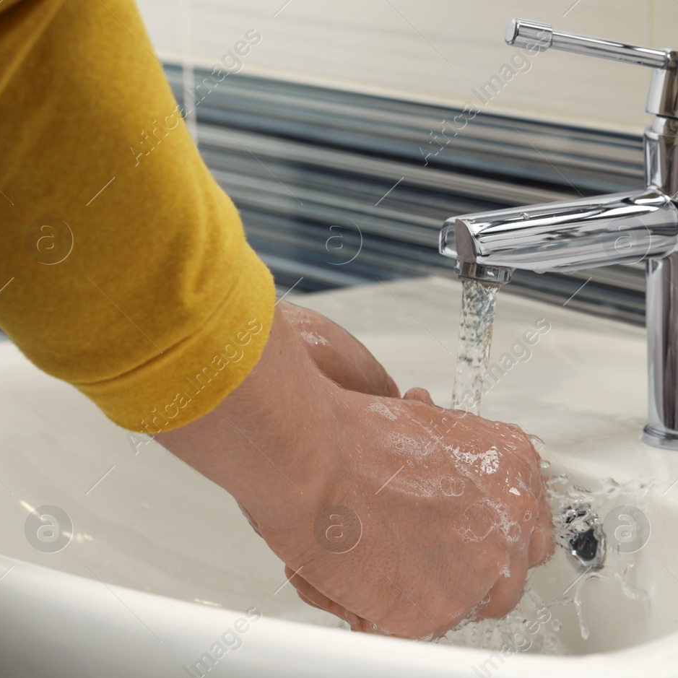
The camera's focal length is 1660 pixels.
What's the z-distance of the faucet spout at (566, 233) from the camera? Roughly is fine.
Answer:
27 inches
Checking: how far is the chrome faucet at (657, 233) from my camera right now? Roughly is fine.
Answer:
27 inches
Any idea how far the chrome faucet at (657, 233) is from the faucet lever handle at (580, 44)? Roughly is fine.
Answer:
3 inches
